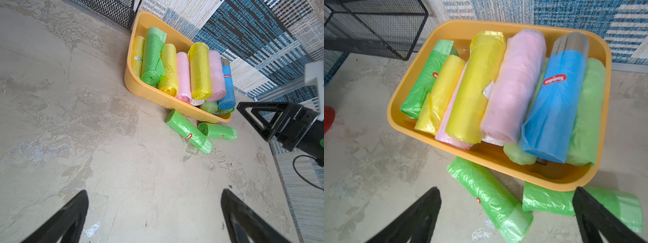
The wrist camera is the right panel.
wrist-cam vertical offset from the tool axis to the storage box near (460,23): Up: 13.3 cm
forward gap from the fingertips along the gripper's axis to the storage box near (460,23): 29.5 cm
the storage box near (460,23) left or right of hand: Left
